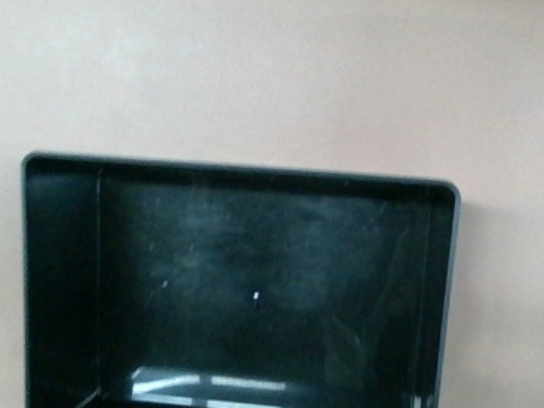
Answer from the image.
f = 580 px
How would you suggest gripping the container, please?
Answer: Pinch one of its side walls at the rim.
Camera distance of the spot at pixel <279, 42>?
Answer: around 51 cm
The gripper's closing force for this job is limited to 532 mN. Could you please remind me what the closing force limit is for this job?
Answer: The closing force is limited to 532 mN.
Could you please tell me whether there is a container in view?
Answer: Yes, there is.
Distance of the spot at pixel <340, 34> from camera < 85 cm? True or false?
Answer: true
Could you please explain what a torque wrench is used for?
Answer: A torque wrench is used to tighten a bolt or nut to a set torque.
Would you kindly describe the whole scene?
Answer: A black, open-topped container with rounded corners rests on a plain, pale pinkish-beige surface. Its glossy inside shows some bright reflections and a tiny white speck, and its lower part runs out of the frame.
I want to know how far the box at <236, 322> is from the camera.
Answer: around 52 cm
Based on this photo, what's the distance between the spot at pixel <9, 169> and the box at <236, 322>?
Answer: around 25 cm
